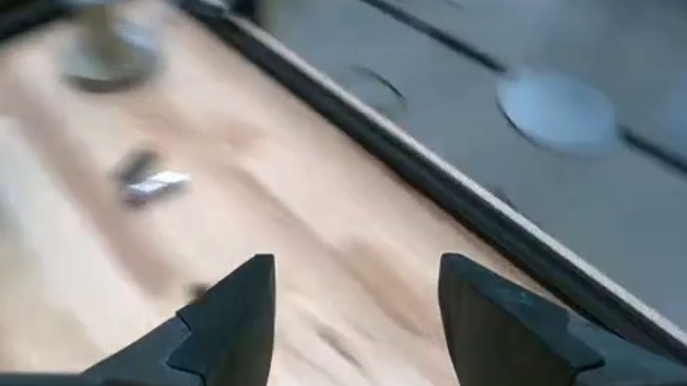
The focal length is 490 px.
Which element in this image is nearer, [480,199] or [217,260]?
[217,260]

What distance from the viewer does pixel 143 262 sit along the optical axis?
0.362 m

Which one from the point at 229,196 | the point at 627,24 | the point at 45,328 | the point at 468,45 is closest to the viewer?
the point at 45,328

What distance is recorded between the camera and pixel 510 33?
7.029 ft

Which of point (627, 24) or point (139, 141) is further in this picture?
point (627, 24)

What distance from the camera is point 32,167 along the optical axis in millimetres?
409

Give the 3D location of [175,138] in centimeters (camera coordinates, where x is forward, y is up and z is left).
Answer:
(44.1, 5.0, 15.6)

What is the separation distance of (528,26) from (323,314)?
85.66 inches

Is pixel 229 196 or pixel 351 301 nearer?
pixel 351 301

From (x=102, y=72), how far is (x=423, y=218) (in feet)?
1.115

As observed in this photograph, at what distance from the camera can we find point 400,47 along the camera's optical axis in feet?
6.680

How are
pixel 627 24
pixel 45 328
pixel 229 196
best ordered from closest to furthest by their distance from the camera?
pixel 45 328 < pixel 229 196 < pixel 627 24

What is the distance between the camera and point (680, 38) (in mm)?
2196

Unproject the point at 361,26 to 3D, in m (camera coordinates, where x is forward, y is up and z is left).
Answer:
(2.112, 0.719, -0.075)

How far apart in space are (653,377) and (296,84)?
0.451 meters

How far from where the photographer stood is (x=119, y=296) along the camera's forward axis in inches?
13.51

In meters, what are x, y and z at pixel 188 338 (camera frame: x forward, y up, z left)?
(0.066, -0.020, 0.022)

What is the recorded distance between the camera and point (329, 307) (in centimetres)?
35.2

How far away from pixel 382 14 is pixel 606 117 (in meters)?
1.000

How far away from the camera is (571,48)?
2104 millimetres

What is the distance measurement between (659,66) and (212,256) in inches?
88.79

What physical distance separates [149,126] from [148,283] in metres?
0.166

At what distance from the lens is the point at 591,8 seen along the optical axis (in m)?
2.313
